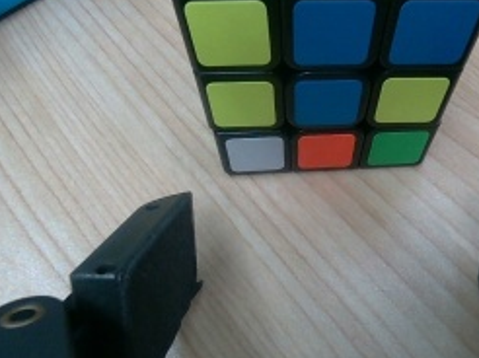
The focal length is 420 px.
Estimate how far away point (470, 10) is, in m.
0.074
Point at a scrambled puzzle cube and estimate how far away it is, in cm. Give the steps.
Position in the image: (328, 49)
Edges: (195, 71), (460, 71)
Span in the image = 460 − 195 = 265 px
Physical span ≈ 5.4 cm
Depth = focal length × physical span / span in the image = 420 × 5.4 / 265 = 8.6 cm
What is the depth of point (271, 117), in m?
0.097
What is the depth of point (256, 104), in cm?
9.3
